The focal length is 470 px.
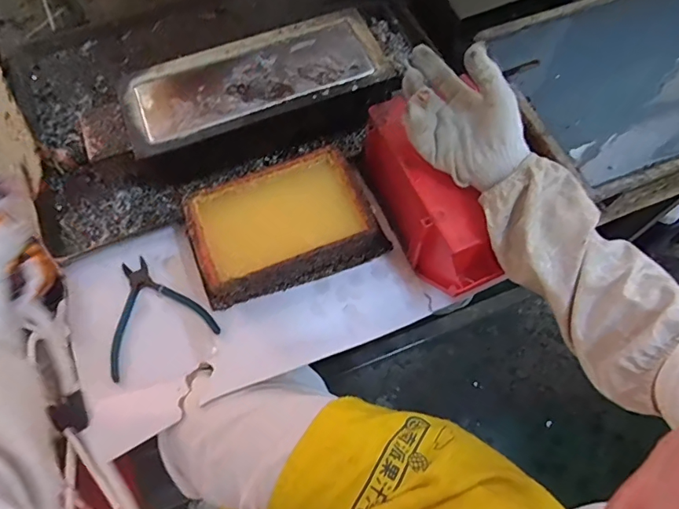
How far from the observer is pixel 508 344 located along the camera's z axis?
131.9cm

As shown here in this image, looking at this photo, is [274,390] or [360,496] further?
[274,390]

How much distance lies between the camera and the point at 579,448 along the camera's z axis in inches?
47.88

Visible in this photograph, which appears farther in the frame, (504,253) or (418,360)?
(418,360)

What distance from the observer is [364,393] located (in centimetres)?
125.6

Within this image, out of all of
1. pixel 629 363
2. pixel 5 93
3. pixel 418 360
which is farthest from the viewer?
pixel 418 360

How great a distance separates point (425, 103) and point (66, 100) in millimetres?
561

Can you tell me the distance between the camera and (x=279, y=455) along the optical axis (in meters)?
0.477

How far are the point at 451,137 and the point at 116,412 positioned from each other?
1.506 ft

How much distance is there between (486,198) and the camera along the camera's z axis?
453mm

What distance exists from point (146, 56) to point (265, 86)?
0.256m

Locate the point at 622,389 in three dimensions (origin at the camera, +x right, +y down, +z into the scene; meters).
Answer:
(0.232, 0.111, 0.384)

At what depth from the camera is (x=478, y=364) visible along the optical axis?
1301mm

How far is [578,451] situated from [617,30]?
1026 millimetres

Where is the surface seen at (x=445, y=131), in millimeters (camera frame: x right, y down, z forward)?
(109, -126, 482)

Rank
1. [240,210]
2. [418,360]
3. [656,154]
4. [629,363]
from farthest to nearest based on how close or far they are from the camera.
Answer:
[656,154] > [418,360] > [240,210] > [629,363]

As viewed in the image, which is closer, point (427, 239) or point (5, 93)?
point (427, 239)

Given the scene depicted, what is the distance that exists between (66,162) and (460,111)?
0.496 m

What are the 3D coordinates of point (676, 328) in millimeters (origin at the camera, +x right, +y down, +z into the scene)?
(258, 57, 359)

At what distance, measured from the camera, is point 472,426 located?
1.252 m

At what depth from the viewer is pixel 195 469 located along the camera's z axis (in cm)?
49.1

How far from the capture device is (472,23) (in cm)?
71.5

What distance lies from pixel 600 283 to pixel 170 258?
475 millimetres
